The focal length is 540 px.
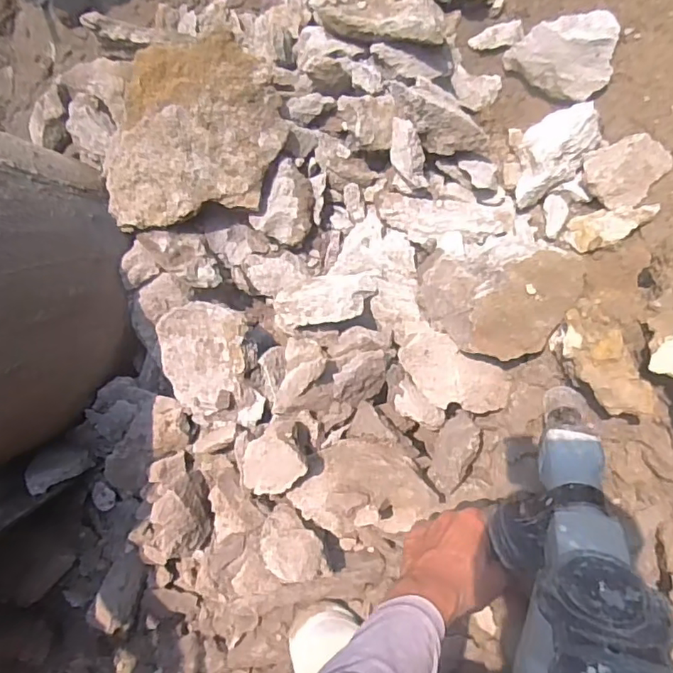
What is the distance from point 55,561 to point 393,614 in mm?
636

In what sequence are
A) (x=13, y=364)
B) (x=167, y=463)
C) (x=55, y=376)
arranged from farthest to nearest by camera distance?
(x=167, y=463), (x=55, y=376), (x=13, y=364)

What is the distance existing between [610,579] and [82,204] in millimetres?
755

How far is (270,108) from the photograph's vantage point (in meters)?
0.712

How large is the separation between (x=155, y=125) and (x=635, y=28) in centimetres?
67.7

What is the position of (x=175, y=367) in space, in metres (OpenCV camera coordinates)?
(-0.236, 0.045, 0.798)

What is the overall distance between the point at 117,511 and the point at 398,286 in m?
0.573

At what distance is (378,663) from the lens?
0.381 m

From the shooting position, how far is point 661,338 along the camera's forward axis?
1.683 ft

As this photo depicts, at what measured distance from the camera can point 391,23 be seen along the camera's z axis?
714mm

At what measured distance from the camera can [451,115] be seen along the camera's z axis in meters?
0.691

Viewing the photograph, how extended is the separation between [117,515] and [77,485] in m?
0.079

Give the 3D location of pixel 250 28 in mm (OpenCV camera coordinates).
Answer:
(-140, -499, 879)

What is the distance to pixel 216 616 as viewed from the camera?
819 mm

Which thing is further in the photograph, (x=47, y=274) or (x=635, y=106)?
(x=635, y=106)

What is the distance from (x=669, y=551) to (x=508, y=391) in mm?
260

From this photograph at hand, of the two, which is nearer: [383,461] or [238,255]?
[383,461]

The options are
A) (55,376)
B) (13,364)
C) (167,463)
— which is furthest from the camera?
(167,463)

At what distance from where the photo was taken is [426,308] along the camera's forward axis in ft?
2.260

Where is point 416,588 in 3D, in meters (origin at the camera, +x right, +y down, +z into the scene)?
(0.068, 0.216, 0.465)

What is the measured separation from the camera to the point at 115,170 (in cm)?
72.4

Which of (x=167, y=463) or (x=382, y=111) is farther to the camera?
(x=167, y=463)

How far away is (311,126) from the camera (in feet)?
2.494
